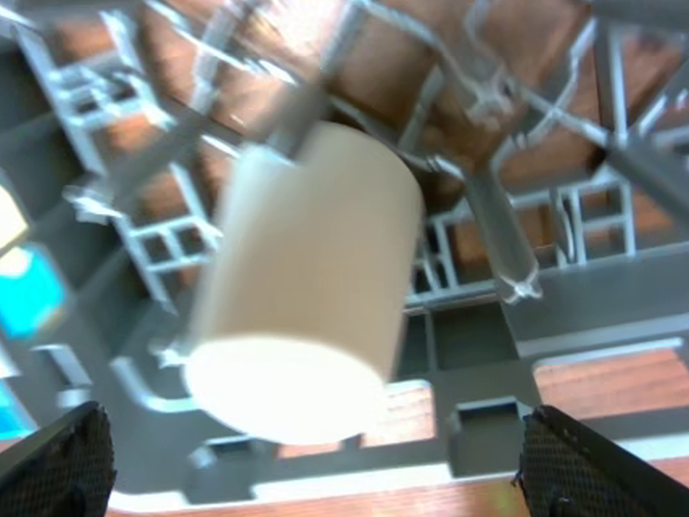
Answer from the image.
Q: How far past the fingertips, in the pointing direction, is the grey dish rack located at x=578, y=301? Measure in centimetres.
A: 10.4 cm or so.
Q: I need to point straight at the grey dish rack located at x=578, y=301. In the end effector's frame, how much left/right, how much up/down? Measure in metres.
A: Aligning the claw with the grey dish rack located at x=578, y=301 in the gripper's frame takes 0.102 m right and 0.035 m down.
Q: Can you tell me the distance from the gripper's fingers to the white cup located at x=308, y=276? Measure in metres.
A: About 0.055 m from the white cup located at x=308, y=276.
